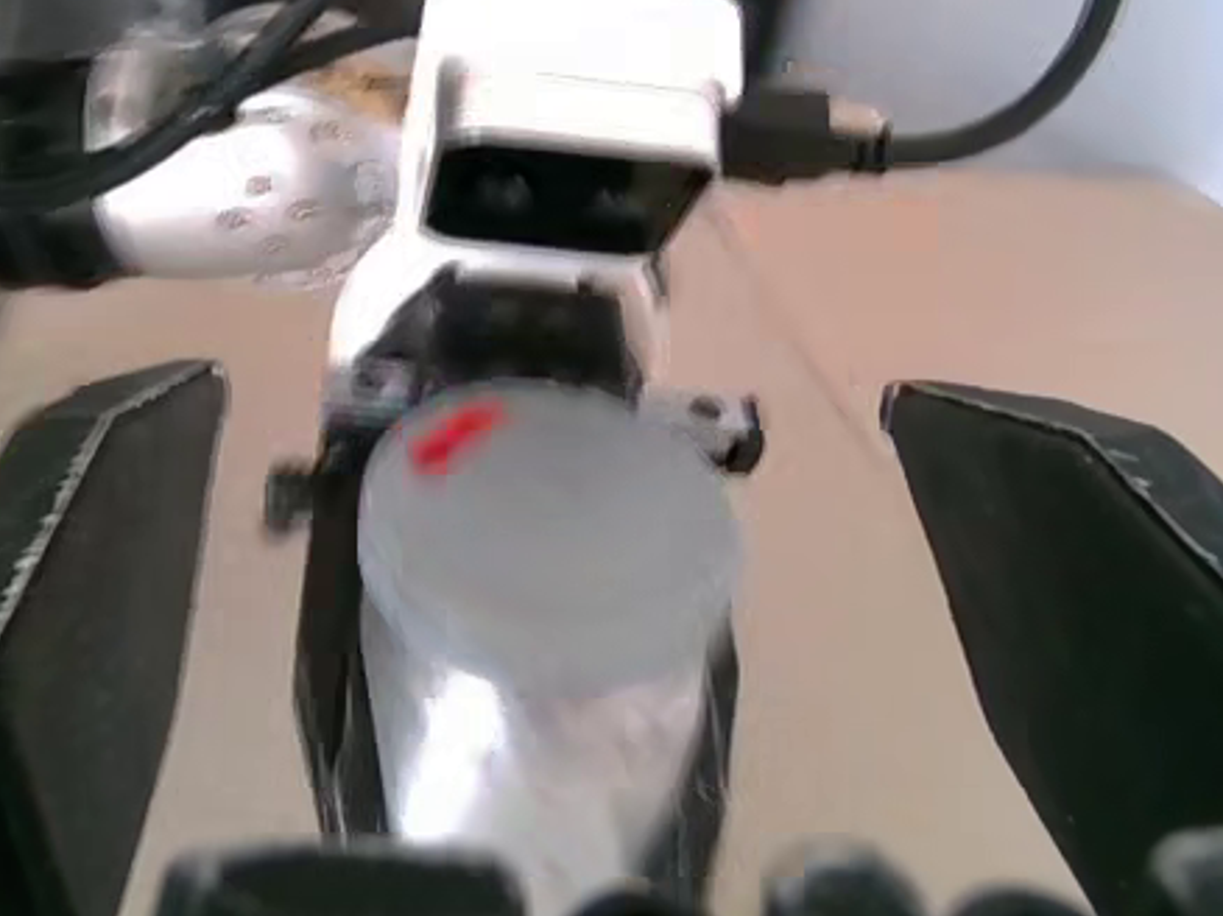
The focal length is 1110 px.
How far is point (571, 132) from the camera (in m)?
0.146
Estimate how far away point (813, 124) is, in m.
0.177
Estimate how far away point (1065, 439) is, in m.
0.077
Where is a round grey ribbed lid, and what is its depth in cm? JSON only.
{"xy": [562, 559], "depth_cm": 12.8}
